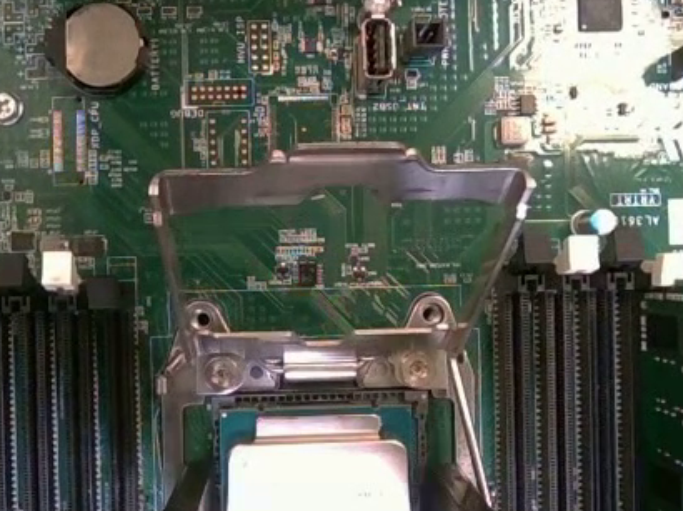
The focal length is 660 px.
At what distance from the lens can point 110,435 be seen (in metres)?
0.15

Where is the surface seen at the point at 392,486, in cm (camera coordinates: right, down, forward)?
(1.2, 5.4, 15.4)

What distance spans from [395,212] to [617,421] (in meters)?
0.07

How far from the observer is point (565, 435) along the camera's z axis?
0.16 m

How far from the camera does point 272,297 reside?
159mm

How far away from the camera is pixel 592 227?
0.16 metres

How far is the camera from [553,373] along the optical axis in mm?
163

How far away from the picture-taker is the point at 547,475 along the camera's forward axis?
0.16m

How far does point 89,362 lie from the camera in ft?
0.49

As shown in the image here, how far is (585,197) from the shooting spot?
0.17 meters

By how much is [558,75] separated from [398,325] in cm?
7.3

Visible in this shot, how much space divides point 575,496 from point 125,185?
13.3 cm

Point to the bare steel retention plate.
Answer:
[339,188]

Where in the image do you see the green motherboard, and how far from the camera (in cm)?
[240,70], 16.0 cm

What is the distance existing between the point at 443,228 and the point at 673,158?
0.198 feet

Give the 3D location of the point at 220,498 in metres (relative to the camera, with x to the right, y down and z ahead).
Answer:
(-0.028, 0.057, 0.150)
